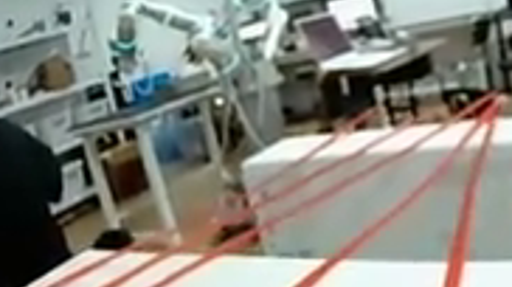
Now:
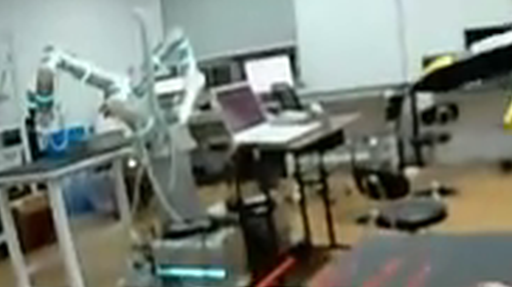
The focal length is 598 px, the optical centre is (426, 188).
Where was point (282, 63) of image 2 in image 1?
out of view
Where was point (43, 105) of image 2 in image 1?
[126, 52]
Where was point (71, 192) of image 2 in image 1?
[160, 139]
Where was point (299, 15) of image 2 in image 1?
out of view
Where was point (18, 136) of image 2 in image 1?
[102, 90]
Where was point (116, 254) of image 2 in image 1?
[209, 194]
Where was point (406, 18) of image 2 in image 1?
out of view
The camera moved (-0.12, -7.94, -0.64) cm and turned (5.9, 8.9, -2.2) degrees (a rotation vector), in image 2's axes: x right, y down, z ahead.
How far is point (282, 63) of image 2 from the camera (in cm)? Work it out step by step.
Same point in image 1: out of view, so can't triangulate
Depth ≈ 531.6 cm
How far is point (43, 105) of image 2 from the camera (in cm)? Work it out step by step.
Same point in image 1: (126, 52)
Lens distortion: too large to triangulate
Depth ≈ 249.2 cm
